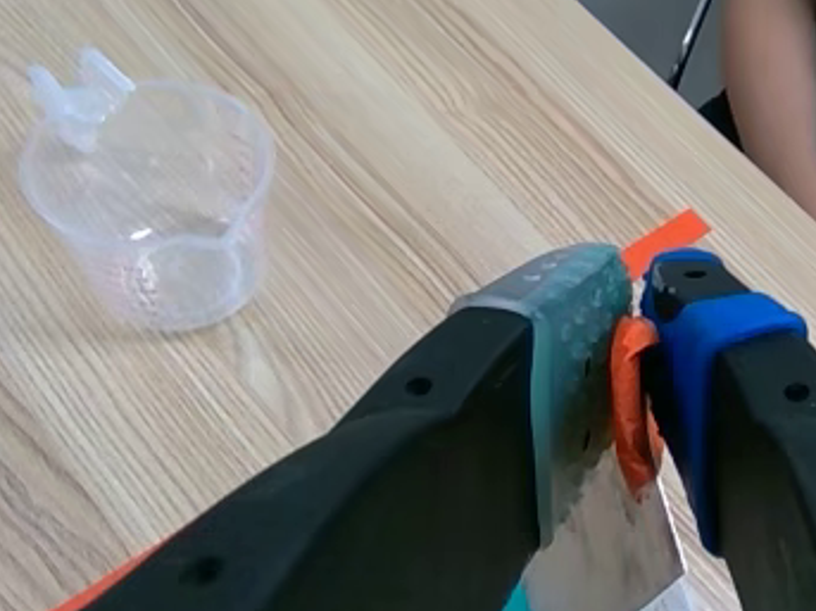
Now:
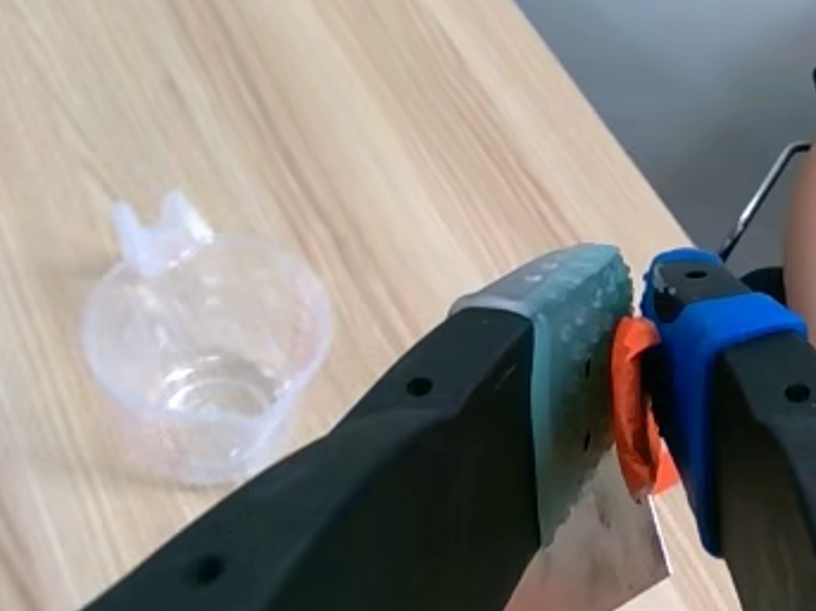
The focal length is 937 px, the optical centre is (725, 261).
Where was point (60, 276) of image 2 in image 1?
[0, 165]
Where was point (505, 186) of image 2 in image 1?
[432, 22]
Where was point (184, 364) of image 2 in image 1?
[141, 225]
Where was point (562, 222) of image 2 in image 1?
[496, 48]
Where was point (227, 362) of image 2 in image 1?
[184, 220]
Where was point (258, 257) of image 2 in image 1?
[186, 98]
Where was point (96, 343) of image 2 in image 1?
[41, 196]
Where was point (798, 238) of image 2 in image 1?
[735, 43]
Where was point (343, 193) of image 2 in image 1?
[269, 50]
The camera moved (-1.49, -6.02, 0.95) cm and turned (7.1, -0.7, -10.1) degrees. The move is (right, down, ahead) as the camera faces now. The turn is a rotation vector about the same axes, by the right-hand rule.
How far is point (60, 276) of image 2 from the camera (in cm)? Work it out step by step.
Same point in image 1: (0, 165)
Lens distortion: too large to triangulate
Depth by eye ≈ 45.7 cm
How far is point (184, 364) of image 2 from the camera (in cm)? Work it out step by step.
Same point in image 1: (141, 225)
Lens distortion: too large to triangulate
Depth by eye ≈ 44.8 cm
